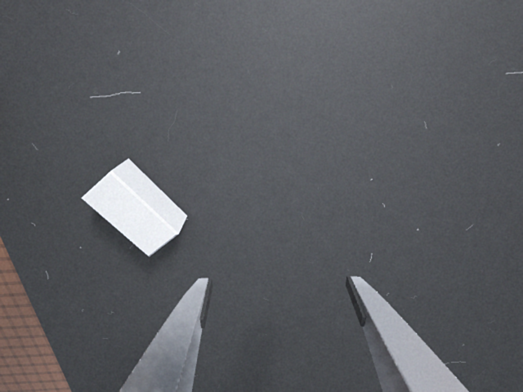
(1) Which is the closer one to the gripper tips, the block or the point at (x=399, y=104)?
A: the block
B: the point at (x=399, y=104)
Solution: A
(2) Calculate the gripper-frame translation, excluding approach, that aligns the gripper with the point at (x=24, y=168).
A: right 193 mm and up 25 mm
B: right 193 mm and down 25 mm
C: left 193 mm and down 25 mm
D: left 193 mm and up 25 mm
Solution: D
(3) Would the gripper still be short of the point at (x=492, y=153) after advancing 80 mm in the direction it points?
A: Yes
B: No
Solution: A
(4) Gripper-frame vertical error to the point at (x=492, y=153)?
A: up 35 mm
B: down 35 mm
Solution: A
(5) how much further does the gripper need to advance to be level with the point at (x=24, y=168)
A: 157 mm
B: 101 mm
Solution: B
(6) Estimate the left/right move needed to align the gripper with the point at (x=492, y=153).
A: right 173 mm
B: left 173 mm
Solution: A
